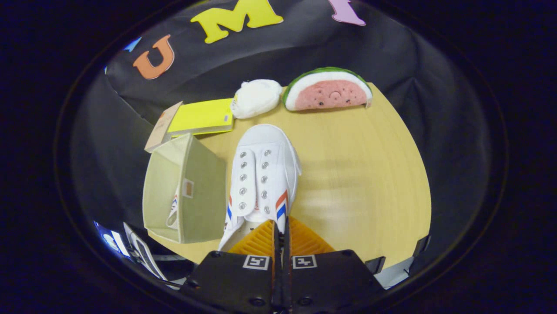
[request] What's the as-the-crow-flies distance from the point at (252, 118) to the table seen at (365, 174)? Use inches.
[reply] 16.4 inches
[request] Under 9 inches from the camera, the table seen at (365, 174)? True or false?
[reply] false
[request] Please report the distance between the lens and the point at (362, 201). Use inches.
[reply] 10.6 inches
